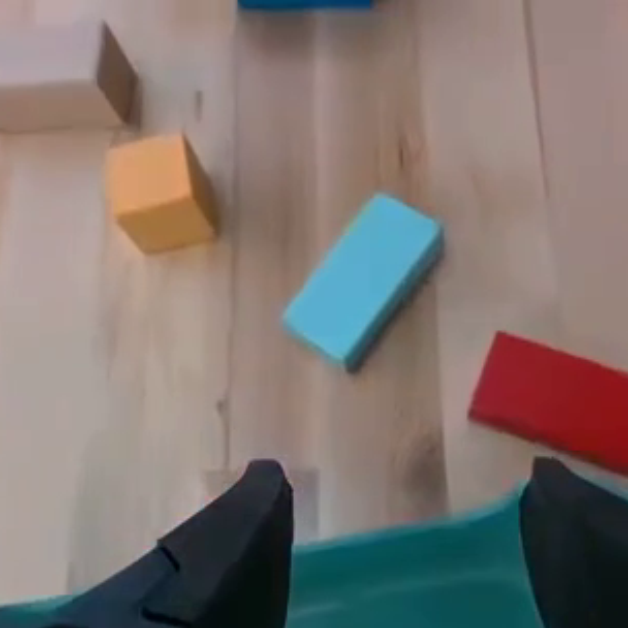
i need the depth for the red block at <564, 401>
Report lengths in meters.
0.214 meters
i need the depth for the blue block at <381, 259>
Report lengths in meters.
0.234 meters
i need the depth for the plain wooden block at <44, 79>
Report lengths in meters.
0.255 meters
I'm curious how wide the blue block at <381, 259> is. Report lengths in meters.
0.031 meters
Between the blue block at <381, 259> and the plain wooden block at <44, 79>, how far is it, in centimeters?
14.9 centimeters
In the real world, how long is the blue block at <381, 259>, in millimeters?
61 millimeters
